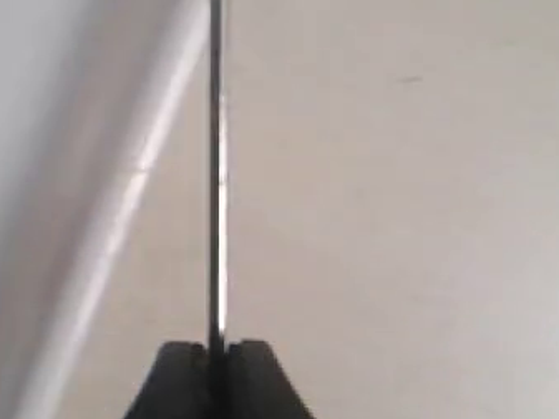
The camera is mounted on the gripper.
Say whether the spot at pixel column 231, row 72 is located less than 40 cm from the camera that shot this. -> yes
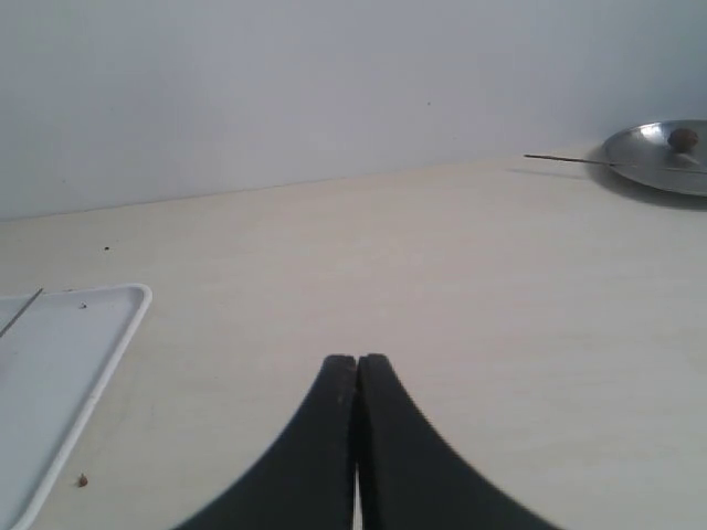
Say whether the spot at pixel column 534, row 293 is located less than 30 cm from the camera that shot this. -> no
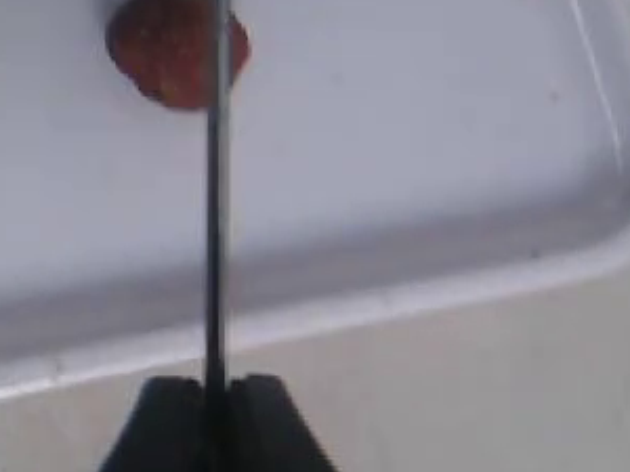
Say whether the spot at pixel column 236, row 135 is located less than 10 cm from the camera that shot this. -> no
